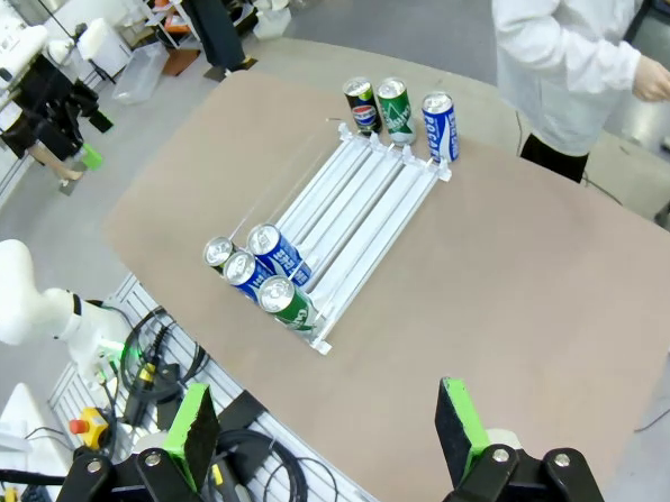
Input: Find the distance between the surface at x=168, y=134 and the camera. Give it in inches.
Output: 102.4in
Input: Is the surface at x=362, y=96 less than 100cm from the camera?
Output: yes
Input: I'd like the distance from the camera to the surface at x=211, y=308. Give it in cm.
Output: 73.0cm
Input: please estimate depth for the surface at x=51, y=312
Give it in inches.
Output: 27.9in
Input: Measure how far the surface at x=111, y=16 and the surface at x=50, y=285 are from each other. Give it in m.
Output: 2.857m
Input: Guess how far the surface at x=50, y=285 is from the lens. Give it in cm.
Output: 235.0cm
